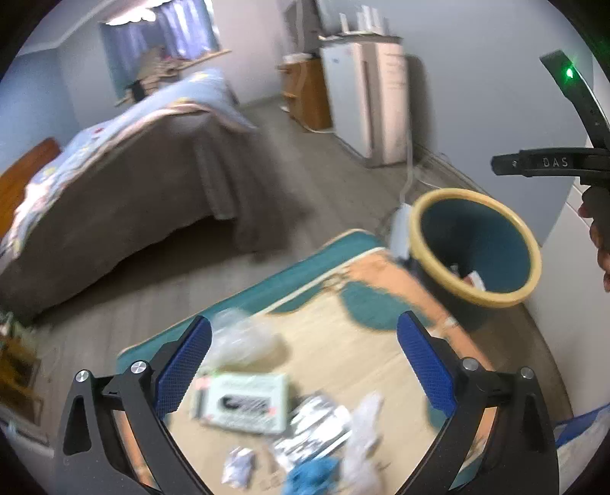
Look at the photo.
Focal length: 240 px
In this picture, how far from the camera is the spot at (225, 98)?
Approx. 69.3 cm
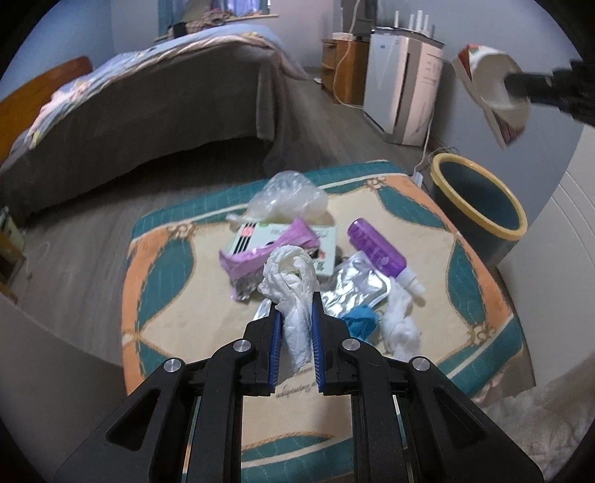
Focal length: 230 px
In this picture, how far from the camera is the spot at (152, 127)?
Approx. 59.9 cm
